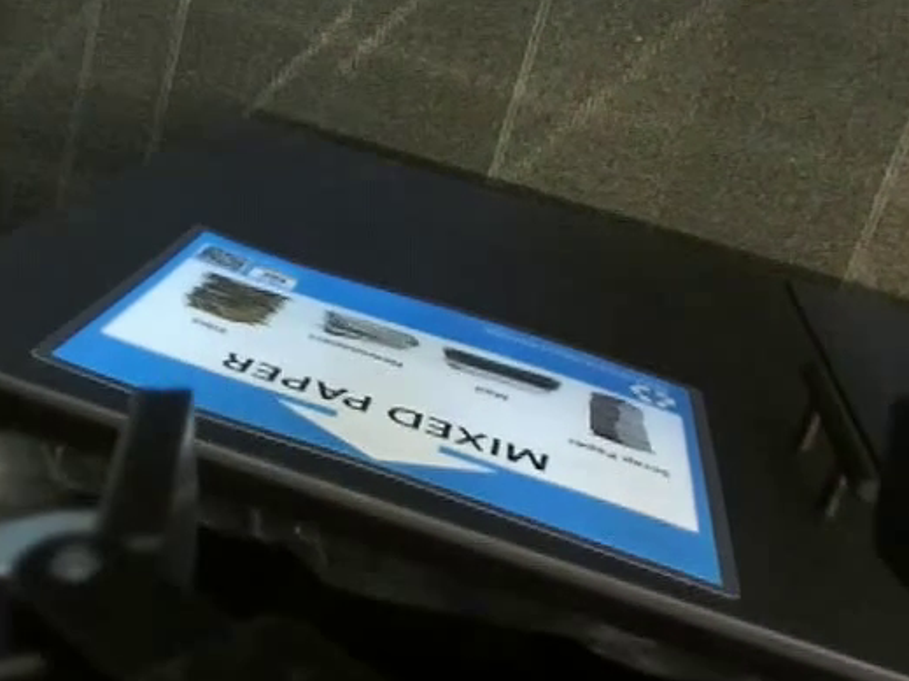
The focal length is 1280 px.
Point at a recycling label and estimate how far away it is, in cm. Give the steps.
Position in the image: (382, 379)
Endpoints: (127, 291), (715, 492)
Size in the image = √((715 - 127)² + (492 - 291)²) = 621 px
Physical size ≈ 28.5 cm
Distance from the camera = focal length · physical size / size in the image = 1280 · 28.5 / 621 = 58.7 cm
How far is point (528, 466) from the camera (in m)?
0.541
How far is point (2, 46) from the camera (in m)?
1.201
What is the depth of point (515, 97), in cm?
110.0
